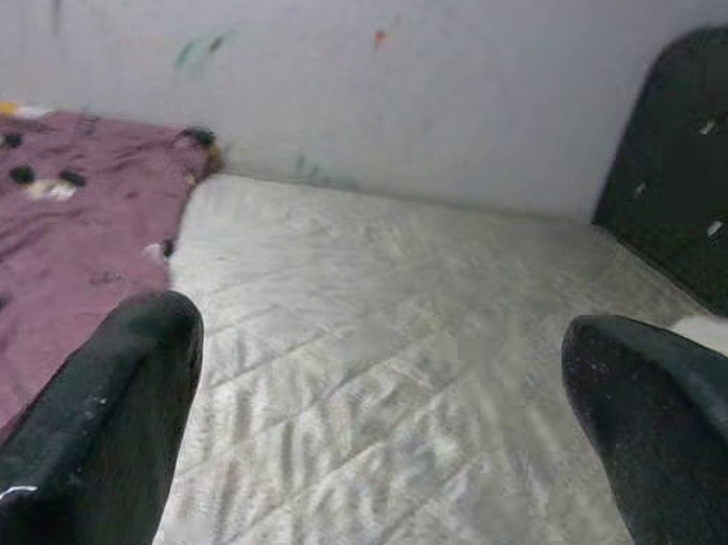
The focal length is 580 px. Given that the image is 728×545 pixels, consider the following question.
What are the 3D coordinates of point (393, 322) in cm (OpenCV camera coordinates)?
(4.7, 8.2, 93.6)

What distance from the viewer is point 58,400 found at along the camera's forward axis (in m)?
0.064

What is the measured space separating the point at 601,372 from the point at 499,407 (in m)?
0.726

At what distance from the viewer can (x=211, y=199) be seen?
1275 mm

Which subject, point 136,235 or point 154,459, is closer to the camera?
point 154,459

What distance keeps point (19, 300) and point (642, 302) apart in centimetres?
115.1

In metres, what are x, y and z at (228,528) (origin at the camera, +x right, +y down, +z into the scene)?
(-0.127, 0.240, 0.526)

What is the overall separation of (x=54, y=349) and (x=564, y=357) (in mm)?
701

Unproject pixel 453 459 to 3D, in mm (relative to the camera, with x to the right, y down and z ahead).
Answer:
(104, 220, 670)

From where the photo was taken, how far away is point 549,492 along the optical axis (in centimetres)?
65.4

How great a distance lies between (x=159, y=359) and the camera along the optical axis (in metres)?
0.079

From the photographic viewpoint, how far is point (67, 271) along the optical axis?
840mm

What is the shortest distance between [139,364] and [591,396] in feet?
0.231

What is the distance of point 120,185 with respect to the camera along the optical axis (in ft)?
3.850

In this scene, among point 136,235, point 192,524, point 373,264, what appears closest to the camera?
point 192,524

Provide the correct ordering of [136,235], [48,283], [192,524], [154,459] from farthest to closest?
[136,235] → [48,283] → [192,524] → [154,459]

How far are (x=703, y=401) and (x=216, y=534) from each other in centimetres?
53.2

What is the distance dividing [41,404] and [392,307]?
3.042 ft

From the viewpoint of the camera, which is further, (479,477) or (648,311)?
(648,311)

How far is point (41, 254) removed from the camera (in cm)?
87.7

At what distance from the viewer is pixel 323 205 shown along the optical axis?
4.561 ft

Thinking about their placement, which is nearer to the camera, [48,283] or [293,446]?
[293,446]

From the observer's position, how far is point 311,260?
109.2cm
